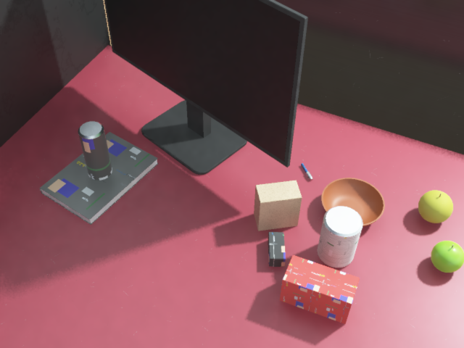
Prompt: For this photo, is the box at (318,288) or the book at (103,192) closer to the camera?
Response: box

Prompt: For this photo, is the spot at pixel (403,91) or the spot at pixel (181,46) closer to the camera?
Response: spot at pixel (181,46)

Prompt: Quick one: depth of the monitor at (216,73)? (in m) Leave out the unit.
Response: 1.2

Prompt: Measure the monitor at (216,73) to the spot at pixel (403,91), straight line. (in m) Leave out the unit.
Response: 0.6

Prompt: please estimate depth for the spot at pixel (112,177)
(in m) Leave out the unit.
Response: 1.3

